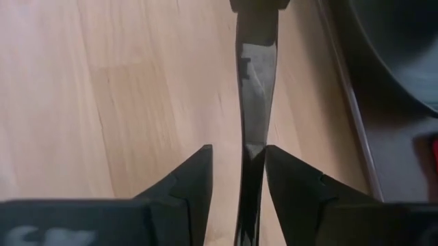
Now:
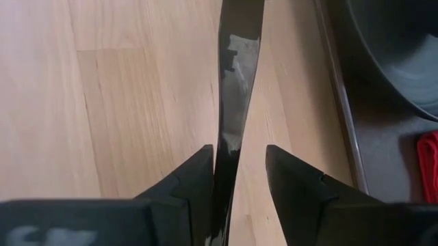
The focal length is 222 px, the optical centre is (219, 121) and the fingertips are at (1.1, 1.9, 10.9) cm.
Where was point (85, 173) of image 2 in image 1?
[99, 177]
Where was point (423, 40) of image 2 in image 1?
[432, 40]
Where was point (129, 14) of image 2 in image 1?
[137, 31]
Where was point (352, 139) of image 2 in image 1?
[363, 140]
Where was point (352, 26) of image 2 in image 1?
[357, 29]
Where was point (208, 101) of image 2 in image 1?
[217, 110]
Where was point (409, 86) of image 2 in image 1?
[420, 85]
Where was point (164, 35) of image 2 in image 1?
[172, 49]
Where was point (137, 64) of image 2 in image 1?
[147, 77]
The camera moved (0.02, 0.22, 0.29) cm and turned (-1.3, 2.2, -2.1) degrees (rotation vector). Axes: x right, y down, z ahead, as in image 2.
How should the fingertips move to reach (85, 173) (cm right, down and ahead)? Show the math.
Same point in image 1: (99, 177)
Lens distortion: small
Without the rotation = (99, 177) rotated by (1.3, -2.2, 2.1) degrees = (86, 168)
Disparity in y = 168 - 173 = -5 px, too small to triangulate
Estimated depth ≈ 13.1 cm
Right of the camera = (x - centre x) · depth / focal length = (85 - 219) · 13.1 / 222 = -7.9 cm
Down from the camera = (y - centre y) · depth / focal length = (173 - 121) · 13.1 / 222 = 3.1 cm
Offset = (right, down, depth) - fingertips = (-7.9, 3.1, 13.1) - (1.1, 1.9, 10.9) = (-9.0, 1.2, 2.2) cm
Between the fingers? no
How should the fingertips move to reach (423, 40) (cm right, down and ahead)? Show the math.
Same point in image 1: (432, 40)
Lens distortion: small
Without the rotation = (432, 40) rotated by (1.3, -2.2, 2.1) degrees = (421, 45)
Disparity in y = 45 - 40 = 5 px, too small to triangulate
Estimated depth ≈ 23.3 cm
Right of the camera ≈ 21.7 cm
Down from the camera ≈ -8.6 cm
Offset = (right, down, depth) - fingertips = (21.7, -8.6, 23.3) - (1.1, 1.9, 10.9) = (20.6, -10.5, 12.4) cm
Between the fingers? no
